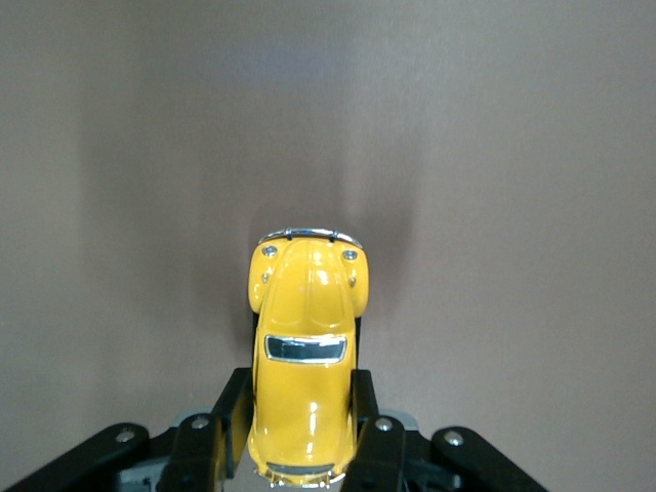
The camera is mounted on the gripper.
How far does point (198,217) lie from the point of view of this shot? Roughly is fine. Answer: 6 inches
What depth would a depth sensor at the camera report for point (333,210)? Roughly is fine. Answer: 6 inches
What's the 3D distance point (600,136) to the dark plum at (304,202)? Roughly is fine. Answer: not in frame
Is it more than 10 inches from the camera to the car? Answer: no
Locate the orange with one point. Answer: no orange in view
